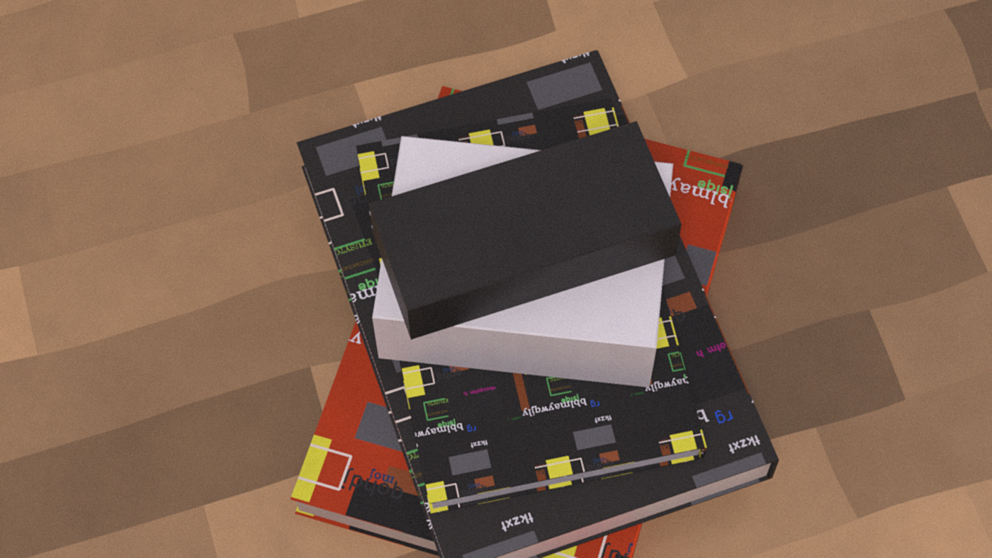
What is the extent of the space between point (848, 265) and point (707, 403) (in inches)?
5.46

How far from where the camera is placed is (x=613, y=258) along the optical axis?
2.836ft

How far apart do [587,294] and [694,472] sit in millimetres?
105

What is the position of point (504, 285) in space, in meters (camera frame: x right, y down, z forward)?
(0.004, 0.003, 0.850)

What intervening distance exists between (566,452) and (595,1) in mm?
303

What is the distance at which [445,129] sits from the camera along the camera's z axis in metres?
0.972

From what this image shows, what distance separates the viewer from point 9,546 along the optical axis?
949 mm

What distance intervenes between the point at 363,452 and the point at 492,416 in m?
0.077

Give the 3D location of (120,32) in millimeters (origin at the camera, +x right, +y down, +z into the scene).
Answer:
(-211, -139, 1076)

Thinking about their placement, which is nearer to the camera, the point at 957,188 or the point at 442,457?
the point at 442,457

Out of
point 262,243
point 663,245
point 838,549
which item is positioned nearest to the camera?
point 663,245

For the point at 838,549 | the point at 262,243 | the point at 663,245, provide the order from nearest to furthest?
the point at 663,245 < the point at 838,549 < the point at 262,243

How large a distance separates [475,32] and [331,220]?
16.8 centimetres

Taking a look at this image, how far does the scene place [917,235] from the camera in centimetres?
101.9

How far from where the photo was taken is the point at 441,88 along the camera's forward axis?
1033mm

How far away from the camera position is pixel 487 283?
2.769 ft

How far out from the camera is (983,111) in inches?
41.39

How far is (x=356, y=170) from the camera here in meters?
0.981

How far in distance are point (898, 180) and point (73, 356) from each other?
44.9cm

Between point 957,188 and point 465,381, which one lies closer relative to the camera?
point 465,381

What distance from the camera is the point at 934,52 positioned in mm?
1068

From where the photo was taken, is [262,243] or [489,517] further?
[262,243]

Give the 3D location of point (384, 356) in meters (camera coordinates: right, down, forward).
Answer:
(-0.053, 0.037, 0.915)
